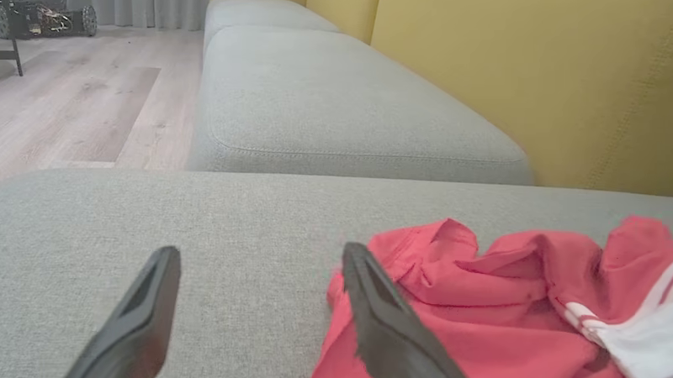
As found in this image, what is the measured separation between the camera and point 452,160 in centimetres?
68.7

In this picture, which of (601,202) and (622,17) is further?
(622,17)

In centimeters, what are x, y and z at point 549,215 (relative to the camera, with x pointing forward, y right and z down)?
(44.5, 20.8, 2.8)

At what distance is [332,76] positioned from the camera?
2.932 feet

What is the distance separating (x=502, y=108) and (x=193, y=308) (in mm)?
808

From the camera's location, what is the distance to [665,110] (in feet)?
2.19

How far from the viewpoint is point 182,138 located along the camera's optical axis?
1434 mm

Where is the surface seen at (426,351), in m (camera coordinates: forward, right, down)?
(0.073, 0.016, 0.028)

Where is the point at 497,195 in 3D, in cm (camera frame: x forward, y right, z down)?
(47.5, 16.9, 0.8)

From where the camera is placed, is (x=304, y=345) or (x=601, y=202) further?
(x=601, y=202)

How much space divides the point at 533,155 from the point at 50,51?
2.63 m

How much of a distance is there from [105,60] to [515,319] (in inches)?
100.79

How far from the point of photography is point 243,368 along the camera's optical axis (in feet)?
0.71

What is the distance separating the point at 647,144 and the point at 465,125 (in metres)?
0.25

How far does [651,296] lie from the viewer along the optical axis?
10.89 inches

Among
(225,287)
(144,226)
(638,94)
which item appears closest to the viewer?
(225,287)

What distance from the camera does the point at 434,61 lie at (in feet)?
3.83

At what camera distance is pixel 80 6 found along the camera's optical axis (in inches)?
111.42

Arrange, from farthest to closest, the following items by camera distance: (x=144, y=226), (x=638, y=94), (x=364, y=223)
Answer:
(x=638, y=94)
(x=364, y=223)
(x=144, y=226)

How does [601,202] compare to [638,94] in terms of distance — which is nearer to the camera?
[601,202]

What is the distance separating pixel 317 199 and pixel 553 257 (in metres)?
0.20

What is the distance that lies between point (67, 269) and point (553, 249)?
0.32 meters

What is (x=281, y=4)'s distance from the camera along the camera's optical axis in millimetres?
2320
